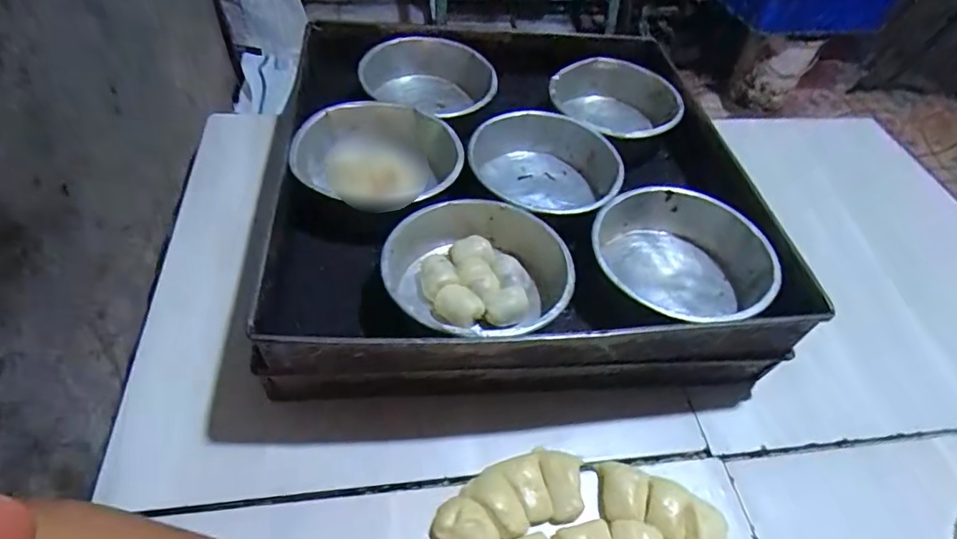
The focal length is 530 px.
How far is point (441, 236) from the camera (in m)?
0.42
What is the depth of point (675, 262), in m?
0.45
